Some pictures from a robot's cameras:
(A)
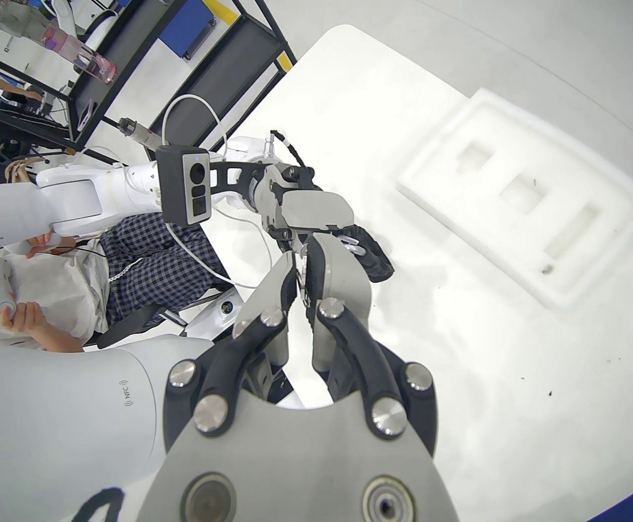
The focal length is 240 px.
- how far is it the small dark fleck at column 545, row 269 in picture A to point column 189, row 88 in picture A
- approx. 149.1 centimetres
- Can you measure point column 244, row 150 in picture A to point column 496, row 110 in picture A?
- approx. 41.3 centimetres
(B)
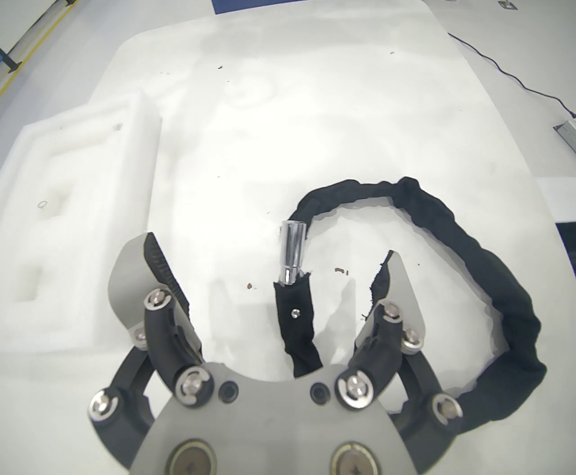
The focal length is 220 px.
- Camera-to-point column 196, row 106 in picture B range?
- approx. 29.6 centimetres
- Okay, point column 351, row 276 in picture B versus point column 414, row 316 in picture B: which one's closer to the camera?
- point column 414, row 316 in picture B
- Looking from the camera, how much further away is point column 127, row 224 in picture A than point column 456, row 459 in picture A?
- approx. 44.0 centimetres
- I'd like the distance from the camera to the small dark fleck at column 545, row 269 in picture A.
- approx. 30.8 centimetres
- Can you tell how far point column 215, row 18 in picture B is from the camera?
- approx. 39.2 centimetres
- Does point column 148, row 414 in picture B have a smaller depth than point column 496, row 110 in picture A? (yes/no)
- yes
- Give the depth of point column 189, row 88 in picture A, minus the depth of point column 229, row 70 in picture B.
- 81.3 centimetres
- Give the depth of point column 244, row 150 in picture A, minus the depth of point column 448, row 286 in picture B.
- 16.6 centimetres
